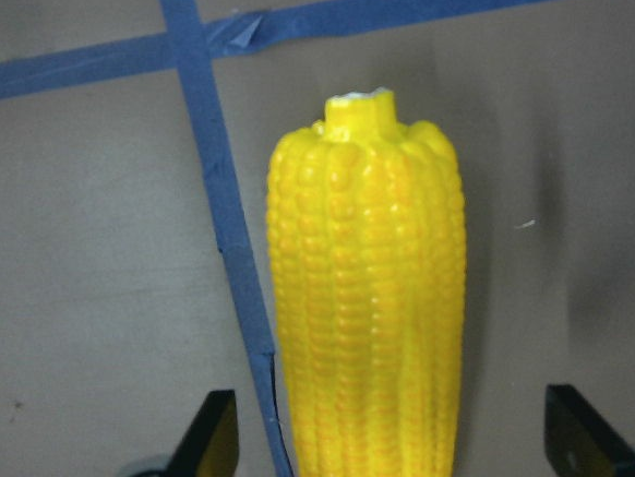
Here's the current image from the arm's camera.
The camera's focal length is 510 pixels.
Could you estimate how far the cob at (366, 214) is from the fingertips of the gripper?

It's 7.5 centimeters.

